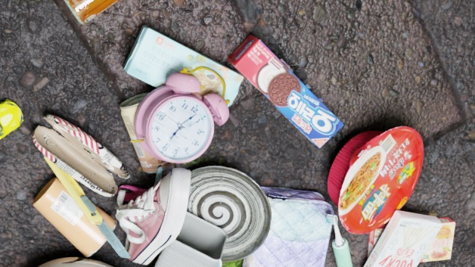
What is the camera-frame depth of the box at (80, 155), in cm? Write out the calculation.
Edge pixels: (35, 128), (117, 187)
Real span parallel to the image plane ~ 15.8 cm
Span in the image = sqrt((117 - 35)**2 + (187 - 128)**2) = 101 px
Focal length ~ 690 px
Distance from the camera = focal length * real span / span in the image = 690 * 15.8 / 101 = 107.9 cm
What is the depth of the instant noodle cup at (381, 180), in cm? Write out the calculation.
Edge pixels: (369, 131), (369, 232)
Real span parallel to the image plane ~ 16.6 cm
Span in the image = 232 - 131 = 101 px
Distance from the camera = focal length * real span / span in the image = 690 * 16.6 / 101 = 113.4 cm
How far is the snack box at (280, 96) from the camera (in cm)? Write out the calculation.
Edge pixels: (239, 44), (332, 136)
Real span parallel to the image plane ~ 20.8 cm
Span in the image = sqrt((332 - 239)**2 + (136 - 44)**2) = 131 px
Distance from the camera = focal length * real span / span in the image = 690 * 20.8 / 131 = 109.6 cm
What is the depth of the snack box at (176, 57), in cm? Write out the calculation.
Edge pixels: (133, 46), (236, 97)
Real span parallel to the image plane ~ 17.8 cm
Span in the image = sqrt((236 - 133)**2 + (97 - 46)**2) = 115 px
Distance from the camera = focal length * real span / span in the image = 690 * 17.8 / 115 = 106.8 cm
